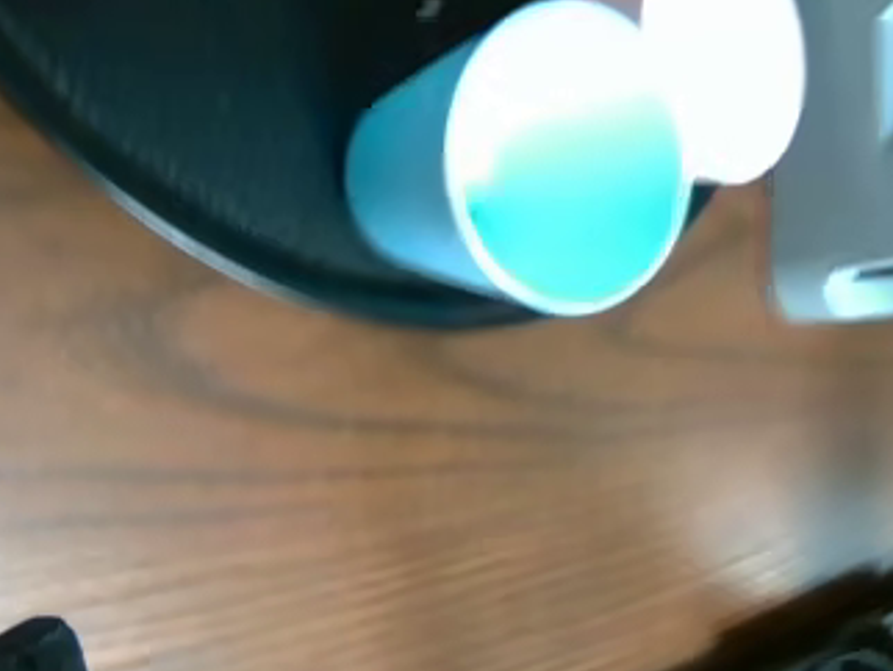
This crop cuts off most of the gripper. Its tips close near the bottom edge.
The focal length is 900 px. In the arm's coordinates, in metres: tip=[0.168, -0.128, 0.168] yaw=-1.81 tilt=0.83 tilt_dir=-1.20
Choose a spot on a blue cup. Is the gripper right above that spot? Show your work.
Blue cup: pixel (564, 162)
Spot straight below the gripper: (34, 460)
Offset right in the picture ≈ 0.131 m
Offset up in the picture ≈ 0.084 m
Picture right, in the arm's axes = (cos(yaw), sin(yaw)) = (cos(-1.81), sin(-1.81)) = (-0.237, -0.972)
Picture up, in the arm's axes = (-sin(yaw), cos(yaw)) = (0.972, -0.237)
Move = offset right * picture right + offset up * picture up = 0.131 * (-0.237, -0.972) + 0.084 * (0.972, -0.237) = (0.051, -0.147) m
New position = tip + move = (0.168, -0.128) + (0.051, -0.147) = (0.219, -0.275) m
Length of the move = sqrt(0.051^2 + (-0.147)^2) = 0.156 m
Lined up (within 0.02 m)? 0.156 >= 0.02, so no
